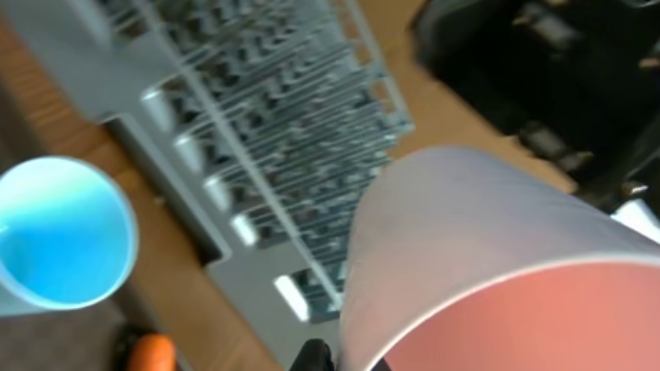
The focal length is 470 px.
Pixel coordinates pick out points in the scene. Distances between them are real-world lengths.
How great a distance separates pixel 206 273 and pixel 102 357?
125mm

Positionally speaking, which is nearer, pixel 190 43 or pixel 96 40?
pixel 96 40

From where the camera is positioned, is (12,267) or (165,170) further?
(165,170)

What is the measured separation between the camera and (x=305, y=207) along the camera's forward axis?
1.876ft

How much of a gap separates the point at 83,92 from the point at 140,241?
122 mm

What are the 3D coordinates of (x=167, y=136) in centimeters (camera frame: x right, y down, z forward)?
(-12.3, -3.7, 35.7)

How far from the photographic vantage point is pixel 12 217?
27.0 cm

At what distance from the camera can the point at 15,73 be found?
1.065ft

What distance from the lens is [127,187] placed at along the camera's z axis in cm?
37.9

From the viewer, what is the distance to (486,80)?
0.814ft

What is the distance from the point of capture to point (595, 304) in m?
0.118

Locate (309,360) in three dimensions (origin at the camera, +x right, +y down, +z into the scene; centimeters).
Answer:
(-0.4, 3.0, 8.0)

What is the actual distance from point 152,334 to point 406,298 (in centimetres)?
31.3

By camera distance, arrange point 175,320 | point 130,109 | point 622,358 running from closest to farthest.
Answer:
point 622,358
point 130,109
point 175,320

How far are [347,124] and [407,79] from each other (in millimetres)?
219

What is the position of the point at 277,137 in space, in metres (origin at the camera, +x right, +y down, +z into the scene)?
(-0.063, -0.058, 0.571)

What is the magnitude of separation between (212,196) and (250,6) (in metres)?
0.333

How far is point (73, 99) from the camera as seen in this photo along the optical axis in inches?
13.98

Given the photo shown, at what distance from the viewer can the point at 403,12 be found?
80.6 centimetres

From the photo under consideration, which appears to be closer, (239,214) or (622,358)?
(622,358)

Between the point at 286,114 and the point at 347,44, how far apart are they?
25.2 cm

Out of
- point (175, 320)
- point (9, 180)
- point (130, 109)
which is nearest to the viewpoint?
point (9, 180)

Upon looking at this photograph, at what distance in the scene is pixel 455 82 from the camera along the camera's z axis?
248 mm
